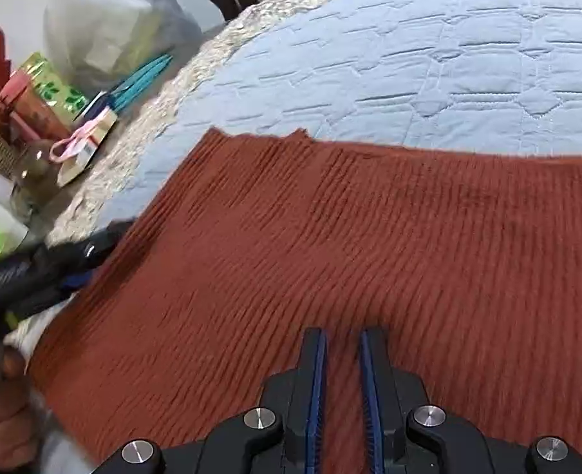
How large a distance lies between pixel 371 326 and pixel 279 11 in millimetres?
521

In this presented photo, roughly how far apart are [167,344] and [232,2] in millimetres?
849

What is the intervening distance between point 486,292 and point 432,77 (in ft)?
0.530

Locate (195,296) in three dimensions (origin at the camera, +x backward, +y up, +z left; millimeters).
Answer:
(-170, -26, 42)

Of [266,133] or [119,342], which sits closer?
[119,342]

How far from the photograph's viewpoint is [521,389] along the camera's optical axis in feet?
0.290

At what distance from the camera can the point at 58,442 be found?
0.600 ft

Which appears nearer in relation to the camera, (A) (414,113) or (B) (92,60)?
(A) (414,113)

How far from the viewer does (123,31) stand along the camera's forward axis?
0.707 meters

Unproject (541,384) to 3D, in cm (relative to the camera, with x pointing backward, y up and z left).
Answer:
(-8.6, -4.0, -6.6)

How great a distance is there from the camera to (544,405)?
0.082m

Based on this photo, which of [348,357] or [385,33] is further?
[385,33]

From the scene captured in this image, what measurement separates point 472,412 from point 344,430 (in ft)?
0.118

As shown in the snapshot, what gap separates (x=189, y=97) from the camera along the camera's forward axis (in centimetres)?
40.4

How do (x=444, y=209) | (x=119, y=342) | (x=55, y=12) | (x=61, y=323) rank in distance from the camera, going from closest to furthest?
1. (x=444, y=209)
2. (x=119, y=342)
3. (x=61, y=323)
4. (x=55, y=12)

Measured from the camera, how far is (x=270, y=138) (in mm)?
226

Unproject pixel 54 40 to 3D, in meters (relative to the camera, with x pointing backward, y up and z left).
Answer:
(-0.718, 0.445, 0.562)

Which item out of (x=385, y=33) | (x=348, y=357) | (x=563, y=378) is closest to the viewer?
(x=563, y=378)

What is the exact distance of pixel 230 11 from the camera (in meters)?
0.801

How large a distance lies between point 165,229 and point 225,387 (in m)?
0.109

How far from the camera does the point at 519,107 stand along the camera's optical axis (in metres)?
0.172

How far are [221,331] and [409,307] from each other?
73 millimetres

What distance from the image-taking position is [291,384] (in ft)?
0.300
